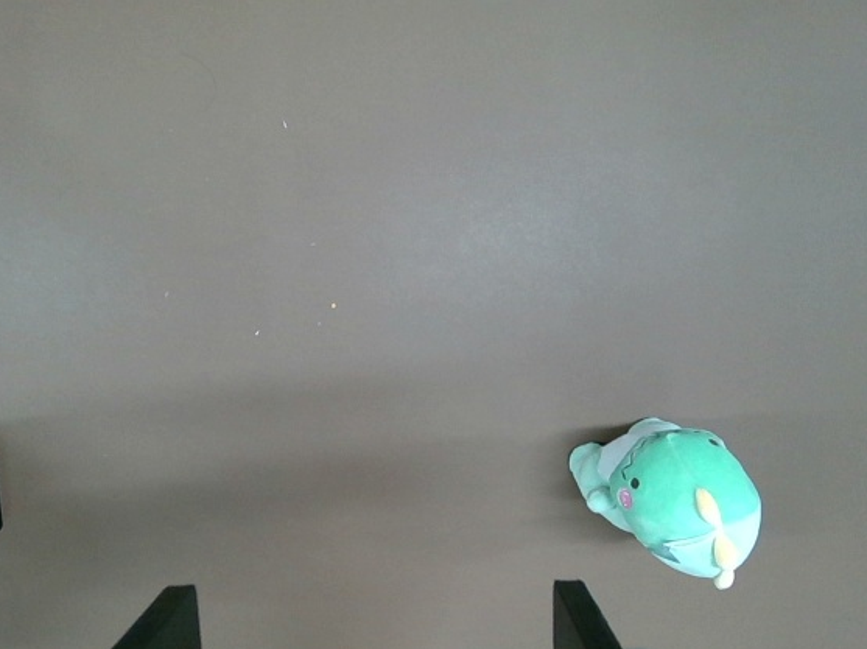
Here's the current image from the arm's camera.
the plush toy at column 666, row 481 width (real): 10 cm.
the plush toy at column 666, row 481 measured length: 15 cm.
